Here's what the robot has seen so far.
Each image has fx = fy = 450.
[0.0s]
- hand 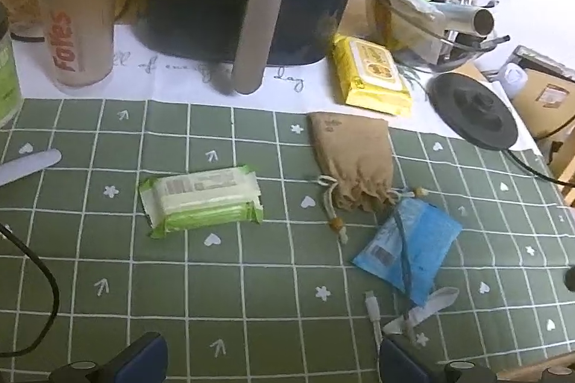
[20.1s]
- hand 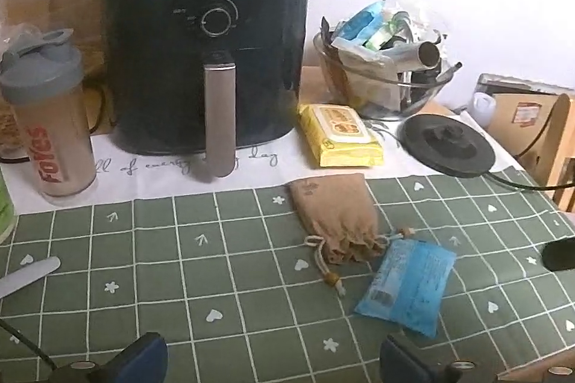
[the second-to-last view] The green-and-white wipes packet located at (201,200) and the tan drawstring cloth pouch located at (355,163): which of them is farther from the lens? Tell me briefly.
the tan drawstring cloth pouch
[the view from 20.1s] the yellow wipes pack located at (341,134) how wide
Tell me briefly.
9.5 cm, roughly.
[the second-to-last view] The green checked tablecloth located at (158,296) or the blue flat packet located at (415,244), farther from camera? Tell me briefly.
The blue flat packet is further.
